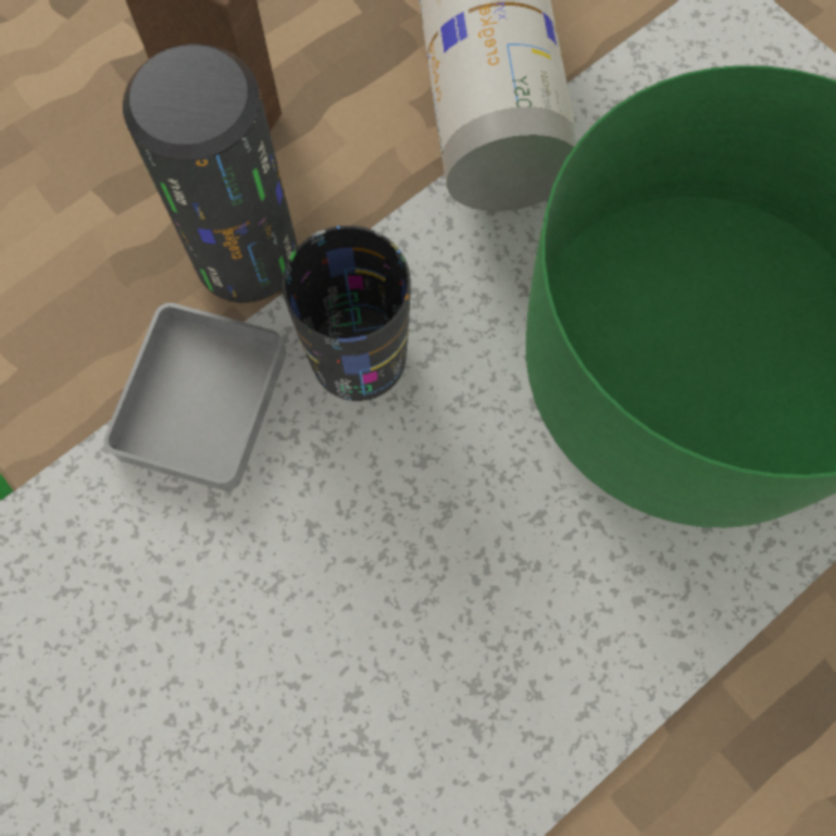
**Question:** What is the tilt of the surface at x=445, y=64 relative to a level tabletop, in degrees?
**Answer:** Approx. 56°.

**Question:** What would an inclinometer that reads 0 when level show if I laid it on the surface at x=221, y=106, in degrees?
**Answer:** Approx. 0°.

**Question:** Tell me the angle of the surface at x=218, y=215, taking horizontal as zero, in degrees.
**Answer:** Approx. 90°.

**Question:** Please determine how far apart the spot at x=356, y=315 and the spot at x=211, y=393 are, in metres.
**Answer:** Approx. 0.080 m.

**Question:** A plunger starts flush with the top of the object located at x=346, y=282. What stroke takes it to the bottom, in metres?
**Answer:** Approx. 0.074 m.

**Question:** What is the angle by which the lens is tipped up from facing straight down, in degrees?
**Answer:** Approx. 19°.

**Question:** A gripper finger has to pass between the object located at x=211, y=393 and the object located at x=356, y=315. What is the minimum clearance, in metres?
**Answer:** Approx. 0.011 m.

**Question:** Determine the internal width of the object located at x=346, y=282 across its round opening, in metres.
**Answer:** Approx. 0.051 m.

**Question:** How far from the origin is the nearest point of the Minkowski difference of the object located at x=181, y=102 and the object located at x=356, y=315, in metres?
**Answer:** Approx. 0.027 m.

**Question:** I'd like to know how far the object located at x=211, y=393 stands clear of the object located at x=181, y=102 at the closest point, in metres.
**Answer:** Approx. 0.014 m.

